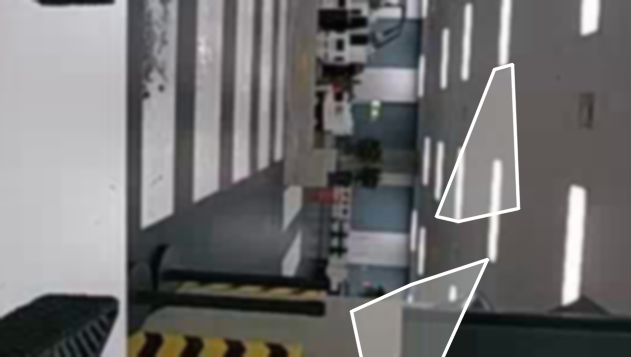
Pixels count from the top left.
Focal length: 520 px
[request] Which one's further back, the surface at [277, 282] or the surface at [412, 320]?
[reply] The surface at [277, 282]
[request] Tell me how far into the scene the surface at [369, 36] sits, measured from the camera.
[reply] 9.91 metres
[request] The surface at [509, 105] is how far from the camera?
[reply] 5.96 metres
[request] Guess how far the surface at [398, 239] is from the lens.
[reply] 12.56 metres
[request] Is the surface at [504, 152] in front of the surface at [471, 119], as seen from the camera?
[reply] Yes
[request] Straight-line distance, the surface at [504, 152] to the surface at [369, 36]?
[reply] 4.73 metres
